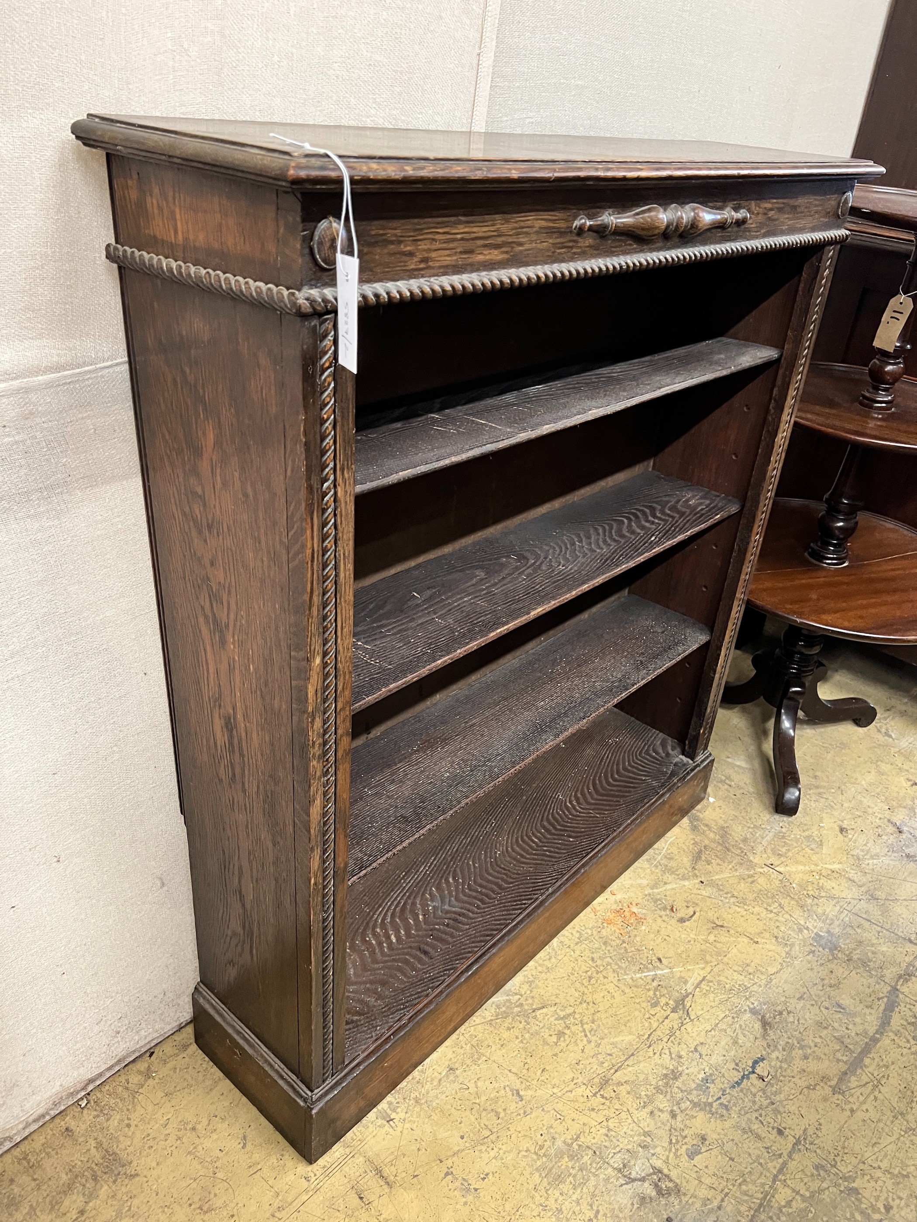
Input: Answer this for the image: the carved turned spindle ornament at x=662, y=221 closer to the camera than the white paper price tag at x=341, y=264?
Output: no
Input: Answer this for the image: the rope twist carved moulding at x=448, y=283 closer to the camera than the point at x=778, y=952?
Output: yes
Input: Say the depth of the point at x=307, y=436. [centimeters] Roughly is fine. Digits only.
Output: 113
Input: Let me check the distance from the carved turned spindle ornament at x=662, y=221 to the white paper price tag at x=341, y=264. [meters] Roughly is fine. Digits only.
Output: 0.45
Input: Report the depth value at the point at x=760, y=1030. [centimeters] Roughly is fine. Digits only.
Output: 184
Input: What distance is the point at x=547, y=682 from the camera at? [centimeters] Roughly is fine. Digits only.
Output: 191
